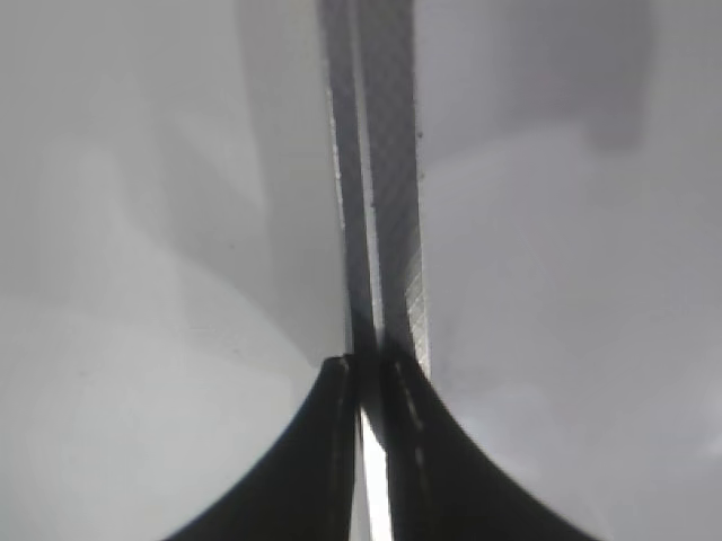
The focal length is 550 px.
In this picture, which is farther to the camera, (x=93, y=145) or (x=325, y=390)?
(x=93, y=145)

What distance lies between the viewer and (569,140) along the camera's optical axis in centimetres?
11.9

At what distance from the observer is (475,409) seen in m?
0.138

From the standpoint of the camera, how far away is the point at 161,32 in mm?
115

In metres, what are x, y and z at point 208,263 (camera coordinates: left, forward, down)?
(0.036, 0.130, 0.003)

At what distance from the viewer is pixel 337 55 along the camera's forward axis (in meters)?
0.111

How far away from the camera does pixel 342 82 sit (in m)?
0.113

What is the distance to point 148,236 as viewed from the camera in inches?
5.11

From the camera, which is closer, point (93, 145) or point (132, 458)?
point (93, 145)

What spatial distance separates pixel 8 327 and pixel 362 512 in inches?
3.93

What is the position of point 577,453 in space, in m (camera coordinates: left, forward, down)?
(-0.055, 0.143, 0.052)

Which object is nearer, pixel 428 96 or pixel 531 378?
pixel 428 96

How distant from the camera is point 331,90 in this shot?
0.373 ft

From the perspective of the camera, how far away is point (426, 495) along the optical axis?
7.0 centimetres

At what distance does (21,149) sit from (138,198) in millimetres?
26

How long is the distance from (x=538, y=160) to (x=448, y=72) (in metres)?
0.027

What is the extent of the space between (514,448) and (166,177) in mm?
108

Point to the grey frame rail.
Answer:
(378, 182)
